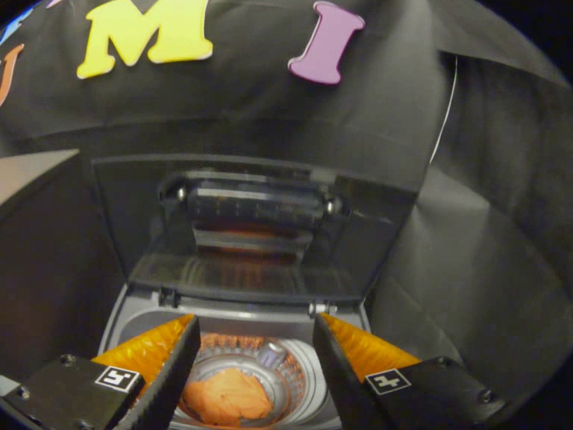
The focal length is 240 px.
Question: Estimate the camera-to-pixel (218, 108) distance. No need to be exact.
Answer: 48 cm

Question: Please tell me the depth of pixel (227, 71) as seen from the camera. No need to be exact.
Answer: 42 cm

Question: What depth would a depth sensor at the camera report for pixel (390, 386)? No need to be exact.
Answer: 6 cm

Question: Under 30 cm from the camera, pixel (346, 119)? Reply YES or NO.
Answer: NO

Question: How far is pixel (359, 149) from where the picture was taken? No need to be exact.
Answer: 57 cm

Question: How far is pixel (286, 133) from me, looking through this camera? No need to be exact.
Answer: 55 cm

